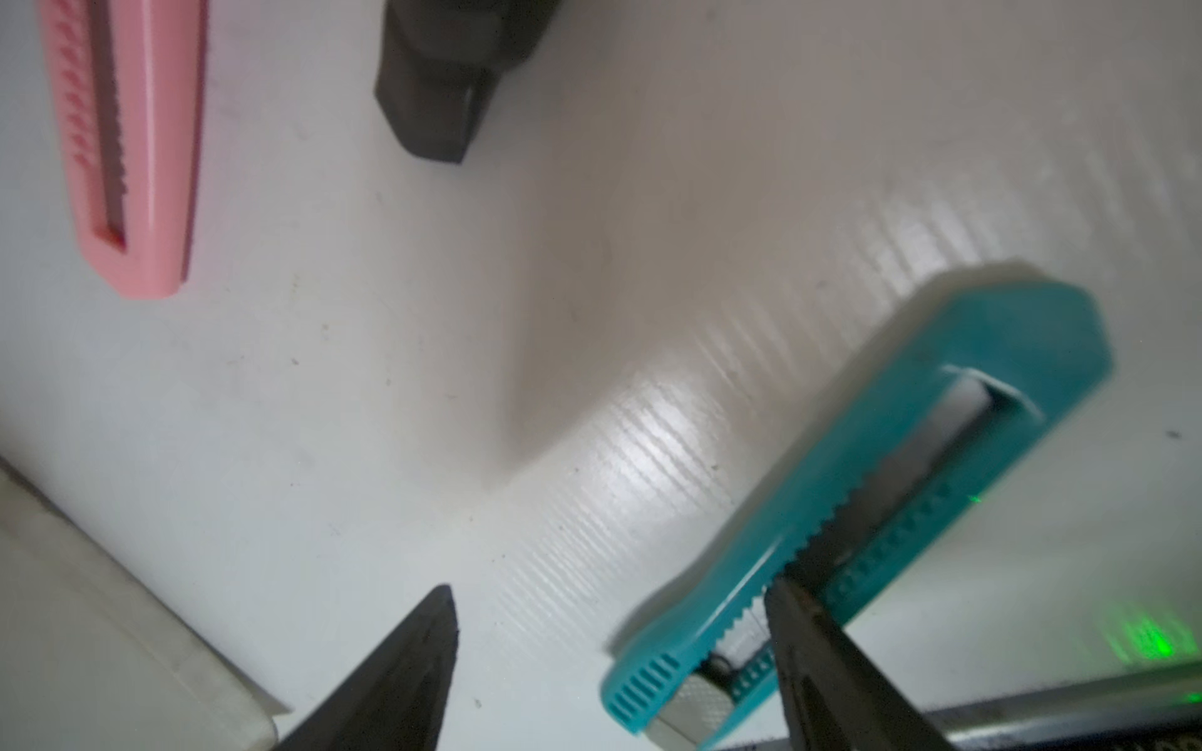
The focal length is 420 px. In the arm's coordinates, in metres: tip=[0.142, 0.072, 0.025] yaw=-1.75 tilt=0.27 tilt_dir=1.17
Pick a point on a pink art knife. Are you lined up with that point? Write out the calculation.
Pink art knife: pixel (124, 143)
Going straight down, the gripper lands at: (626, 540)
Gap right in the picture: about -0.115 m
Gap up in the picture: about 0.091 m
Picture right, in the arm's axes = (cos(yaw), sin(yaw)) = (cos(-1.75), sin(-1.75)) = (-0.178, -0.984)
Picture up, in the arm's axes = (-sin(yaw), cos(yaw)) = (0.984, -0.178)
Move = gap right * picture right + gap up * picture up = -0.115 * (-0.178, -0.984) + 0.091 * (0.984, -0.178) = (0.110, 0.097) m
Goal = tip + move = (0.142, 0.072) + (0.110, 0.097) = (0.252, 0.169) m
Length of the move = sqrt(0.110^2 + 0.097^2) = 0.147 m
Lined up (within 0.02 m)? 0.147 >= 0.02, so no
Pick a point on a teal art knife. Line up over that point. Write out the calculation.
Teal art knife: pixel (878, 468)
Going straight down, the gripper lands at: (626, 540)
Gap right in the picture: about 0.052 m
Gap up in the picture: about 0.033 m
Picture right, in the arm's axes = (cos(yaw), sin(yaw)) = (cos(-1.75), sin(-1.75)) = (-0.178, -0.984)
Picture up, in the arm's axes = (-sin(yaw), cos(yaw)) = (0.984, -0.178)
Move = gap right * picture right + gap up * picture up = 0.052 * (-0.178, -0.984) + 0.033 * (0.984, -0.178) = (0.023, -0.057) m
Goal = tip + move = (0.142, 0.072) + (0.023, -0.057) = (0.165, 0.015) m
Length of the move = sqrt(0.023^2 + (-0.057)^2) = 0.061 m
Already lined up (within 0.02 m)? 0.061 >= 0.02, so no
